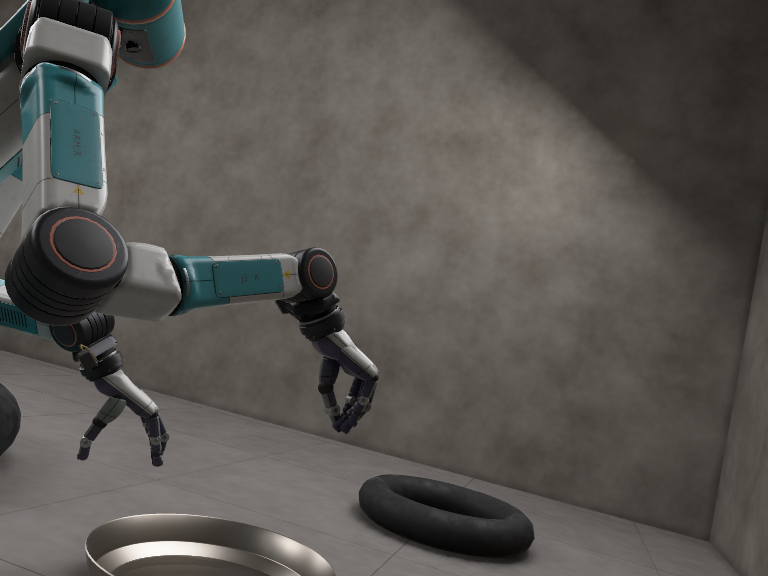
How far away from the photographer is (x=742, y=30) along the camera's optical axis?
3.085m

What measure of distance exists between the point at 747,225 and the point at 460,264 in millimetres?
1267

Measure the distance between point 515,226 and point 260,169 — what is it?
1391 millimetres

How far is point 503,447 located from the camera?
10.177ft

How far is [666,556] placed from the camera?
2369mm

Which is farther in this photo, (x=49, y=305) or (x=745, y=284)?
(x=745, y=284)

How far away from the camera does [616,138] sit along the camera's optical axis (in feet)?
10.382

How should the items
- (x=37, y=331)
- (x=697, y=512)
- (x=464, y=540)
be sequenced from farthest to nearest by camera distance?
(x=697, y=512) → (x=464, y=540) → (x=37, y=331)

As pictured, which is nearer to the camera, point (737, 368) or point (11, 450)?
point (11, 450)

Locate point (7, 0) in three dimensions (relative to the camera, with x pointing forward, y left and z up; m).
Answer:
(4.275, 2.371, 1.811)

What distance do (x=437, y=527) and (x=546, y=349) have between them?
1.489 metres

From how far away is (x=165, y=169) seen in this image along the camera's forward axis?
3.791 metres

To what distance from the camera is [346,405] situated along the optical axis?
0.996 meters

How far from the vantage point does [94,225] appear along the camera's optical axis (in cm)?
69.6

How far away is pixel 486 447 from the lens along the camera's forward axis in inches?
122.90

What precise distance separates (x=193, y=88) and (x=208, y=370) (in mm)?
1584

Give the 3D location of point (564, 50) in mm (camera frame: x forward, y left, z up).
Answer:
(3289, -874, 1151)

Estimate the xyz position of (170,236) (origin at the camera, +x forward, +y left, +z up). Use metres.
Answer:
(3.721, 1.170, 0.282)

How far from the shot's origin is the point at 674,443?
2918mm

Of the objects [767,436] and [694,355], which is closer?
[767,436]

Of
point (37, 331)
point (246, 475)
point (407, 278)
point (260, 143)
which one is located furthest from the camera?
point (260, 143)

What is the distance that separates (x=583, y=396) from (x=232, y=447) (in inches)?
60.84

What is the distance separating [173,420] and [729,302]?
2.441 m
